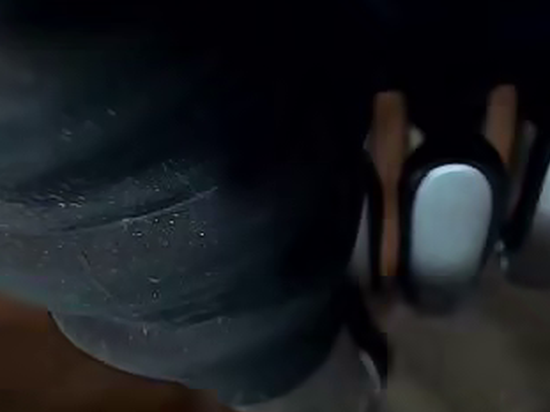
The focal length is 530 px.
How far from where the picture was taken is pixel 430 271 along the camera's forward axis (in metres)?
0.091

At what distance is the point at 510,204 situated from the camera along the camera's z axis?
0.093 meters

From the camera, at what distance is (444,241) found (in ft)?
0.288

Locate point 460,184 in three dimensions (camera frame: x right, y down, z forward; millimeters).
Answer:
(29, -3, 81)

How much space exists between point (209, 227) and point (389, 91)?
0.051 m

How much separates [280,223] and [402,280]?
3.5 cm

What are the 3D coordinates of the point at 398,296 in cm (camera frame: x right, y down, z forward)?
(2.3, 1.6, 9.5)

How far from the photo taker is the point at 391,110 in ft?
0.297

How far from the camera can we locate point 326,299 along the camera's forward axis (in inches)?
3.13

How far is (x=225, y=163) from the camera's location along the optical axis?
0.061 metres

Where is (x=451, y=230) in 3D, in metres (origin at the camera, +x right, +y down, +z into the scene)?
(0.029, 0.004, 0.086)

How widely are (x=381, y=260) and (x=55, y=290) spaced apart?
0.049 metres

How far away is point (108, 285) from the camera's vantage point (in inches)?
2.79

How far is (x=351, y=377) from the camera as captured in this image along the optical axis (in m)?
0.094

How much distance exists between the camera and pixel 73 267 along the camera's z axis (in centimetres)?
7.0

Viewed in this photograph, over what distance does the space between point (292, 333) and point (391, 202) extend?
2.6cm
